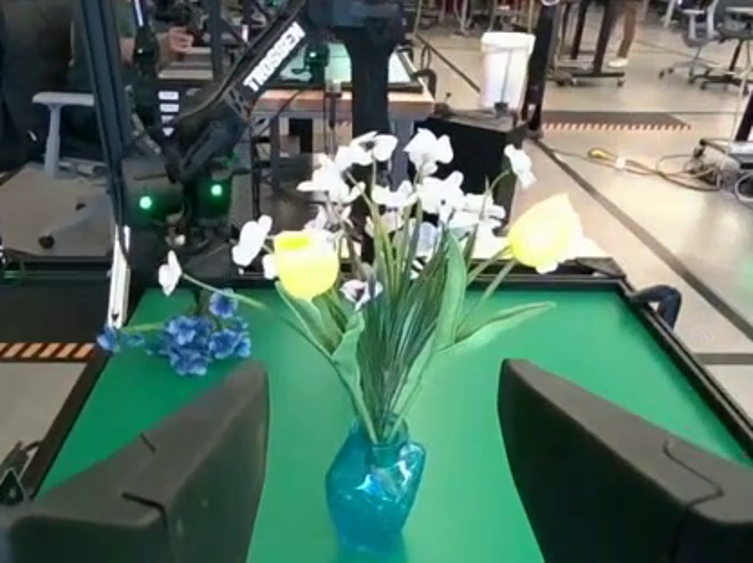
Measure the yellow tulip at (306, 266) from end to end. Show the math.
Physical span ≈ 3.8 cm
Edges: (306, 231), (306, 300)
Span in pixels = 300 - 231 = 69 px
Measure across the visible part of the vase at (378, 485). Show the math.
Physical span ≈ 7.1 cm
Edges: (330, 470), (414, 497)
Span in pixels = sqrt((414 - 330)^2 + (497 - 470)^2) = 88 px
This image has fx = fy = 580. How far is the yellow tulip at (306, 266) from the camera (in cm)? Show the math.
Distance = focal length * physical span / span in pixels = 580 * 3.8 / 69 = 31.9 cm
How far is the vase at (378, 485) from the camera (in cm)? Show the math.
Distance = focal length * physical span / span in pixels = 580 * 7.1 / 88 = 46.8 cm
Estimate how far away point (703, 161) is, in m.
3.82
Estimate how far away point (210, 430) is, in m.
0.07
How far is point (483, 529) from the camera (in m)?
0.52
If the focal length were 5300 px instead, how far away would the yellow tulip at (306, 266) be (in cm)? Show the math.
Distance = focal length * physical span / span in pixels = 5300 * 3.8 / 69 = 291.9 cm
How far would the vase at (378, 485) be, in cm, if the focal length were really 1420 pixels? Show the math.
Distance = focal length * physical span / span in pixels = 1420 * 7.1 / 88 = 114.6 cm
